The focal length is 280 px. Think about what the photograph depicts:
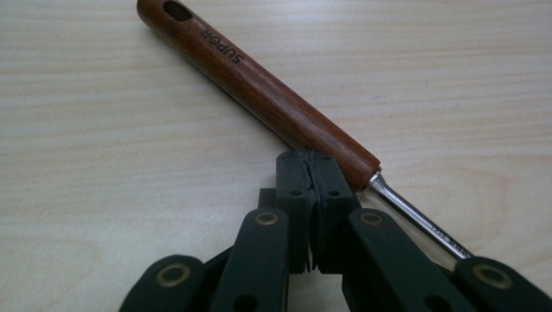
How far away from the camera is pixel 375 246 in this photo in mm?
59

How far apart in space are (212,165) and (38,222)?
0.065 m

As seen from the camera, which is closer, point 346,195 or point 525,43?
point 346,195

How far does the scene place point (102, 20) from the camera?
0.137 meters

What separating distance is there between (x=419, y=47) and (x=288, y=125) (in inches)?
4.04

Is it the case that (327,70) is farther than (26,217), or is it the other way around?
(327,70)

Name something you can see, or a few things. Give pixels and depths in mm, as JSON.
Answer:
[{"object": "reddish wooden handle", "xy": [261, 91], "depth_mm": 106}]

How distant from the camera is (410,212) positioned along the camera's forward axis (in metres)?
0.093

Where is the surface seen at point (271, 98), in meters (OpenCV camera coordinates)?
(-0.002, -0.020, 0.099)

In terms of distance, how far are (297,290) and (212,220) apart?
4.0 cm

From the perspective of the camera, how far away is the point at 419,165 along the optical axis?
0.125 m

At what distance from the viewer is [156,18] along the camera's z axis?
0.122 metres

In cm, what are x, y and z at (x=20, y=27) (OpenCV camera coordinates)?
(-11.9, -6.0, 13.1)

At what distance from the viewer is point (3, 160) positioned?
108 millimetres

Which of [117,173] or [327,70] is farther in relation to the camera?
[327,70]

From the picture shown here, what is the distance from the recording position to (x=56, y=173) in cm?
10.8

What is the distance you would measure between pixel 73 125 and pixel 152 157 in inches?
1.43

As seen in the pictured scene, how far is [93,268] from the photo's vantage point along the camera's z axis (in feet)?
0.320
